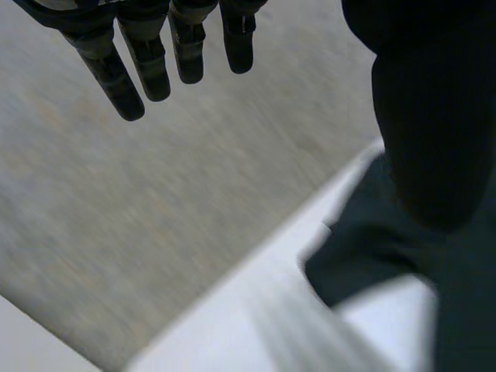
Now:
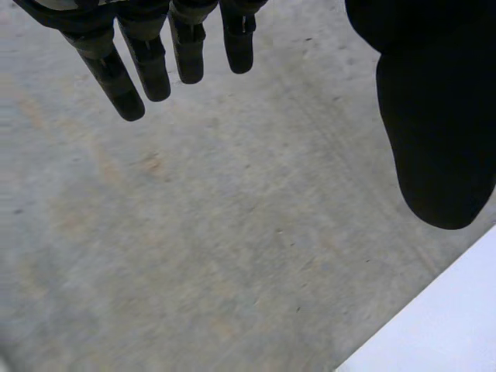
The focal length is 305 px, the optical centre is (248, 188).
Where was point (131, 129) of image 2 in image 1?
[61, 74]
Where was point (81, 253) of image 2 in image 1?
[32, 188]
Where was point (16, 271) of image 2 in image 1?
out of view
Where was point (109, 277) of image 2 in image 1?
[62, 206]
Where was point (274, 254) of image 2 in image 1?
[200, 181]
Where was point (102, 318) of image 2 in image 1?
[61, 239]
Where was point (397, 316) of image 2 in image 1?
[290, 220]
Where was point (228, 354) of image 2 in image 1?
[167, 255]
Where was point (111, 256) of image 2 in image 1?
[61, 190]
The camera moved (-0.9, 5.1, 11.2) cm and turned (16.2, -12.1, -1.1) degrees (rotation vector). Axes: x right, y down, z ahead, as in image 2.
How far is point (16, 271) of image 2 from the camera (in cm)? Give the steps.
Same point in image 1: out of view, so can't triangulate
Depth ≈ 42.9 cm
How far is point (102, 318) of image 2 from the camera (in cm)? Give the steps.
Same point in image 1: (61, 239)
Lens distortion: small
With the camera's turn undone = (61, 239) rotated by (-16.2, 12.1, 1.1) degrees = (127, 321)
Parallax in x = 127 - 102 = 25 px
Pixels from centre = 127 - 248 = -121 px
Depth = (focal length · move right - pixels from centre · move ahead) / parallax = (305 · (-0.9) - (-121) · 11.2) / 25 = (-274.5 - (-1355.2)) / 25 = 1080.7 / 25 = 43.2 cm
